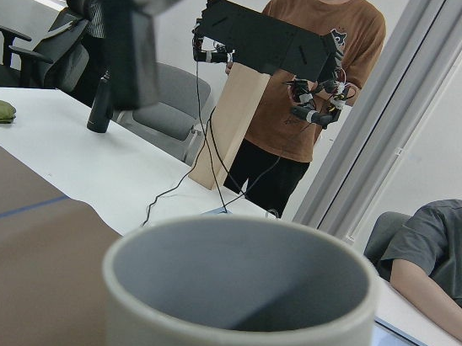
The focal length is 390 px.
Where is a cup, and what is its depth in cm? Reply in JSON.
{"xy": [219, 288], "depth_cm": 15.8}
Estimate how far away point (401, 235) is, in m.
1.202
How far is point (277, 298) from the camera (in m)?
0.156
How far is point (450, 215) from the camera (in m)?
1.158
